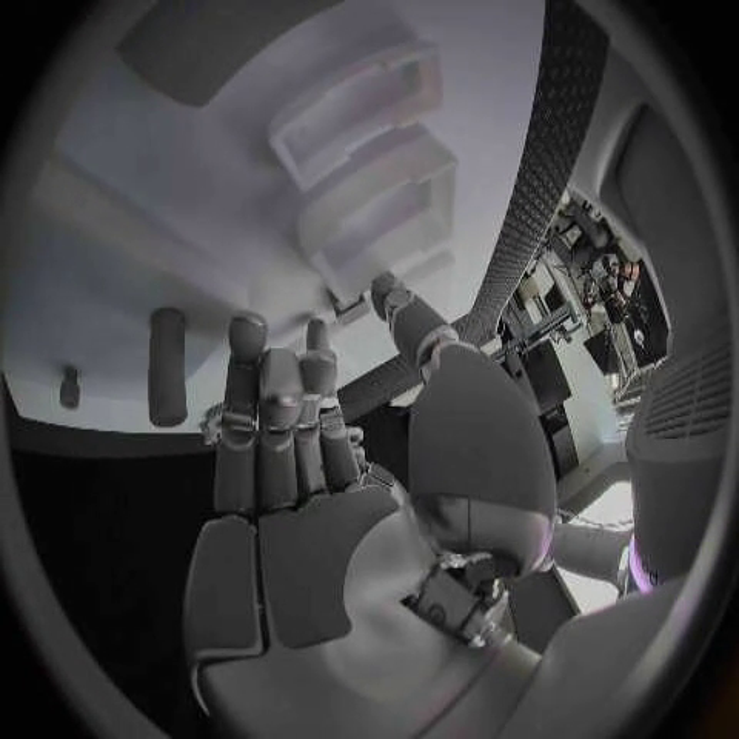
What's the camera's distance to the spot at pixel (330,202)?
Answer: roughly 2.8 inches
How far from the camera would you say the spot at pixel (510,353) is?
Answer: roughly 38.4 inches
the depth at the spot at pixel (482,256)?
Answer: roughly 6.1 inches
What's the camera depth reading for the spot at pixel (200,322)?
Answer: roughly 3.7 inches
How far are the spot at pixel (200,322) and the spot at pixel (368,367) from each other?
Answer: roughly 8.7 inches
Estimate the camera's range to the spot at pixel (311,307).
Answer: roughly 5.1 inches
